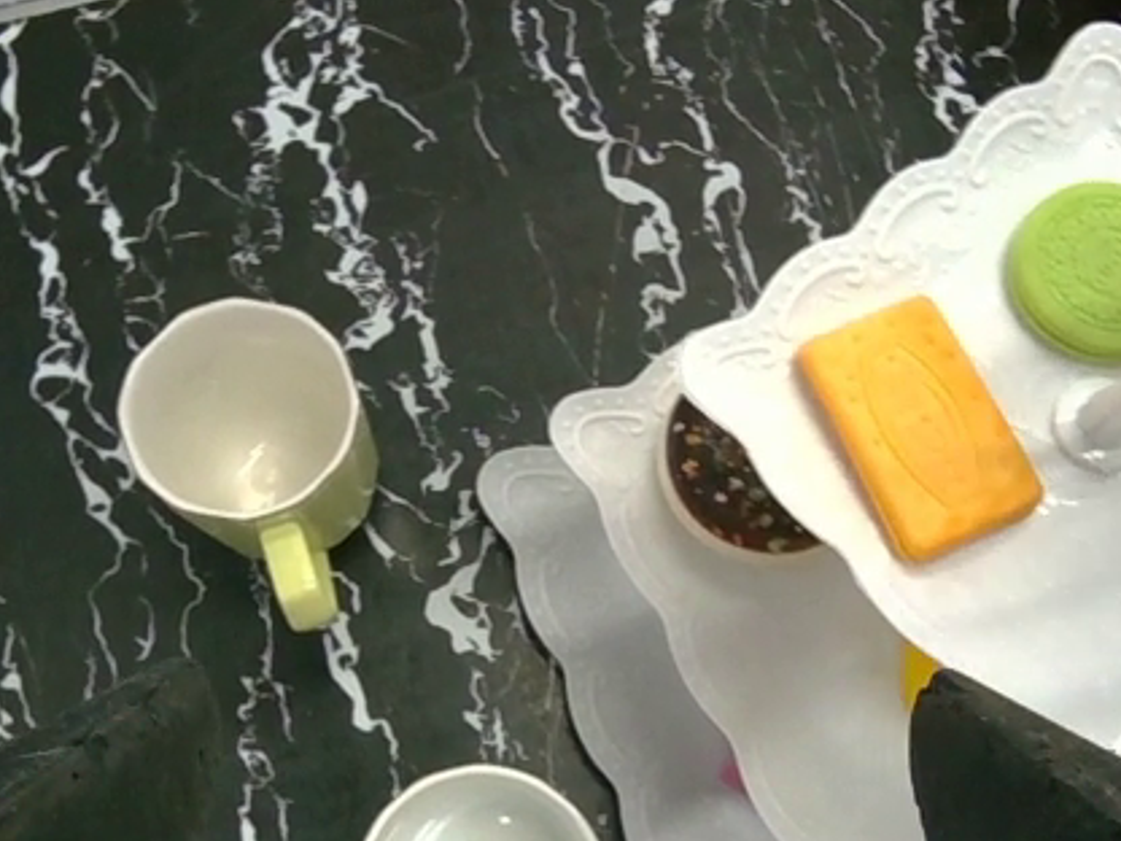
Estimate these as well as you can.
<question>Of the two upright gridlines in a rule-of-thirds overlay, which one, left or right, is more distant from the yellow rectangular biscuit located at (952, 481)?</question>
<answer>left</answer>
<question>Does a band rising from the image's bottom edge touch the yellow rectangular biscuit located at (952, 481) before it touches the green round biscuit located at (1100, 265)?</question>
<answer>yes</answer>
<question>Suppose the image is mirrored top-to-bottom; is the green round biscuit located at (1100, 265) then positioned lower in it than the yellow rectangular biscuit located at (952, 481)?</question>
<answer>yes</answer>
